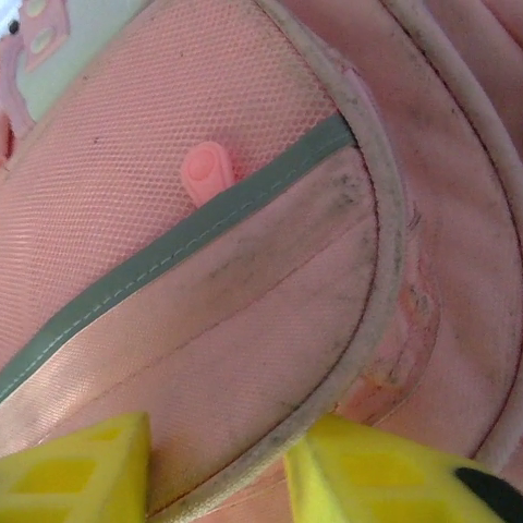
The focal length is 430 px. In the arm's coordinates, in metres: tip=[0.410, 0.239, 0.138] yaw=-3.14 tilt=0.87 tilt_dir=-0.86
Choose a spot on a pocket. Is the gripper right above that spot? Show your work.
Pocket: pixel (217, 327)
Spot straight below the gripper: (217, 428)
Error right in the picture ≈ -0.001 m
Error up in the picture ≈ 0.022 m
Picture right, in the arm's axes = (cos(yaw), sin(yaw)) = (cos(-3.14), sin(-3.14)) = (-1.000, -0.002)
Picture up, in the arm's axes = (-sin(yaw), cos(yaw)) = (0.002, -1.000)
Move = error right × picture right + error up × picture up = -0.001 × (-1.000, -0.002) + 0.022 × (0.002, -1.000) = (0.001, -0.022) m
Target = tip + move = (0.410, 0.239) + (0.001, -0.022) = (0.411, 0.217) m
Length of the move = √(0.001² + (-0.022)²) = 0.022 m
Lined up (within 0.02 m)? 0.022 ≥ 0.02, so no
